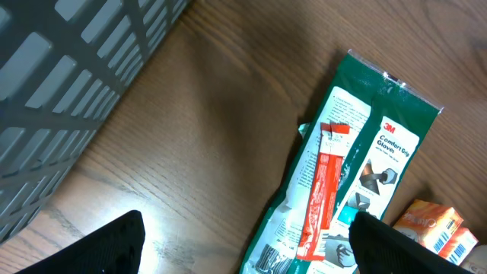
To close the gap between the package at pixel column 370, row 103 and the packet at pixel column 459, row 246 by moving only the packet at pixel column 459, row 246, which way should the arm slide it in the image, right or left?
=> left
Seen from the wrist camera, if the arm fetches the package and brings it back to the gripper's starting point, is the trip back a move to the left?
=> yes
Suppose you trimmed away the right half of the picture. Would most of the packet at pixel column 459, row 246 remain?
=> no
